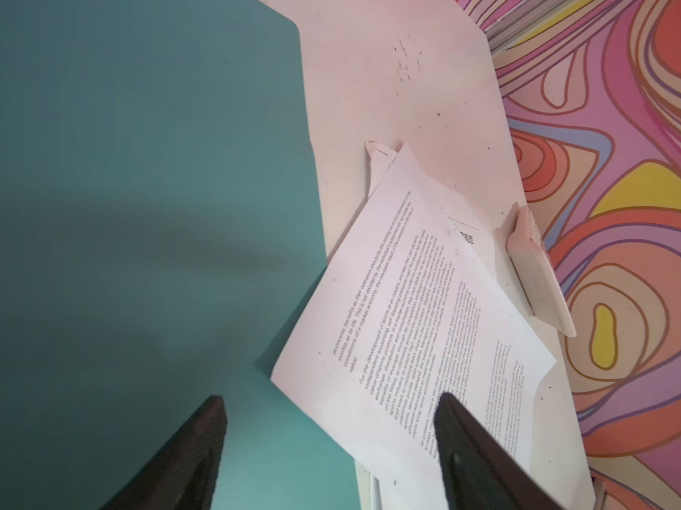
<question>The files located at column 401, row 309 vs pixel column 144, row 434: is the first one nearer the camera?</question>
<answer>no</answer>
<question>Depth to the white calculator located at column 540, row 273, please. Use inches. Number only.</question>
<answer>13.4</answer>
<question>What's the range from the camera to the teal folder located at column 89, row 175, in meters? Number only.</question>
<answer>0.100</answer>
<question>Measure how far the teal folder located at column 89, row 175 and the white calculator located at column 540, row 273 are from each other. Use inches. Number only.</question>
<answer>15.8</answer>
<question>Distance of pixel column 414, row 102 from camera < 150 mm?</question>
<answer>no</answer>
